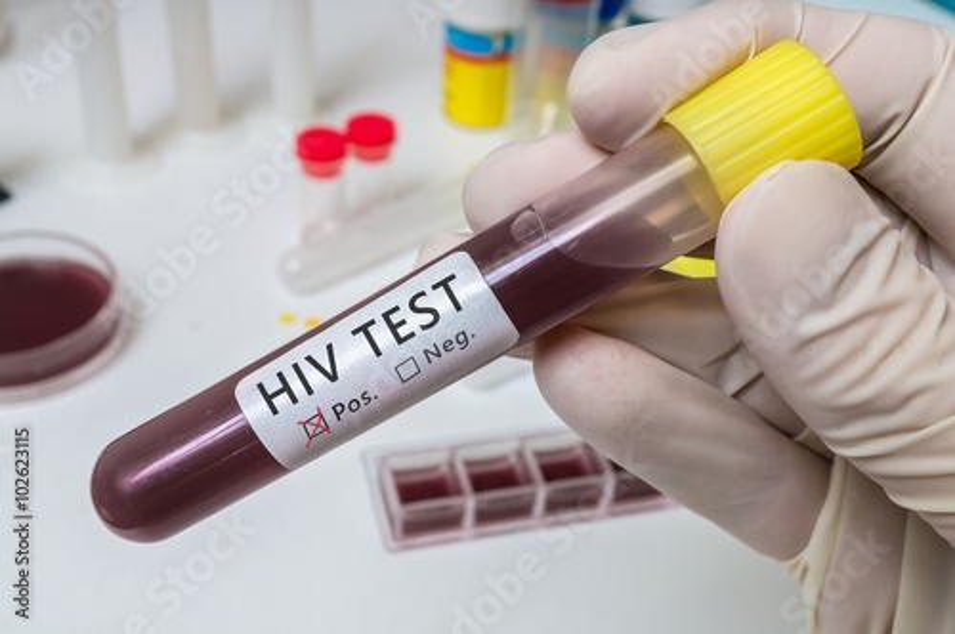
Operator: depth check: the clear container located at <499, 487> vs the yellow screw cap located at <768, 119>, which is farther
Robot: The clear container.
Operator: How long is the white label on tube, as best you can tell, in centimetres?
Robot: 3.5 cm.
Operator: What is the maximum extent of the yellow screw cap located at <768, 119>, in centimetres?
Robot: 2.1 cm.
